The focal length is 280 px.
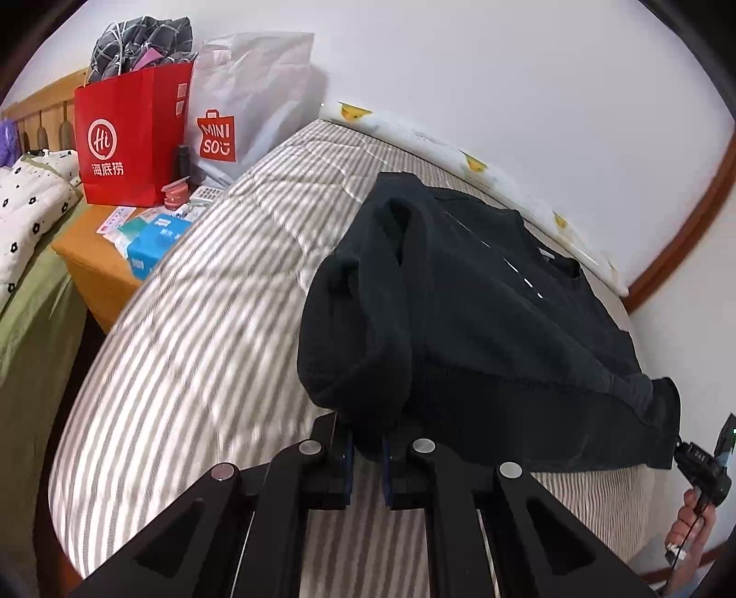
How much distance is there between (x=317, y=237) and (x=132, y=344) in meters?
0.16

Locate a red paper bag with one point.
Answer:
[131, 138]

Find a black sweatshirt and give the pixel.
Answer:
(483,313)

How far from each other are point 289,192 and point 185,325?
0.563 ft

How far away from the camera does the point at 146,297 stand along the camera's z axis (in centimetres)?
14.2

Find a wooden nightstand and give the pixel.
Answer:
(92,262)

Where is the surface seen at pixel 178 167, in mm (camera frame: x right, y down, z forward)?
(-341, -281, 384)

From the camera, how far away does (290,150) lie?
0.30 metres

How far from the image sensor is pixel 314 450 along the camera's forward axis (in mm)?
76

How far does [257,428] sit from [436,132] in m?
0.56

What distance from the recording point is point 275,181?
0.838 feet

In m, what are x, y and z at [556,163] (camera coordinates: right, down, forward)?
(0.414, -0.333, 0.431)

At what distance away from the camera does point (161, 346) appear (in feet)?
0.43

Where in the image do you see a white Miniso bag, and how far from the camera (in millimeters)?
(249,106), 332 millimeters

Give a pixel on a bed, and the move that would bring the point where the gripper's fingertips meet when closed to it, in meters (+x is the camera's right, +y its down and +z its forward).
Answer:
(193, 322), offset (-0.100, -0.033, 0.016)

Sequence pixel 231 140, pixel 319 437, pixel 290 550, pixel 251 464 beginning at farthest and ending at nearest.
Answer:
pixel 231 140 → pixel 251 464 → pixel 319 437 → pixel 290 550

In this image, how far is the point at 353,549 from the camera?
108mm

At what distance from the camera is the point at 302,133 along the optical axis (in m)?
0.35

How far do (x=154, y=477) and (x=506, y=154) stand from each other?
670mm

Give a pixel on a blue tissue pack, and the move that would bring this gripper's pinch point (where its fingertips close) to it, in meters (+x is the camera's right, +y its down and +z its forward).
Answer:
(152,244), offset (-0.275, -0.133, 0.155)

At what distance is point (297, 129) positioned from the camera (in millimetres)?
424

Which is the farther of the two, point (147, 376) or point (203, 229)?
point (203, 229)

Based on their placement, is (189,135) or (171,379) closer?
(171,379)
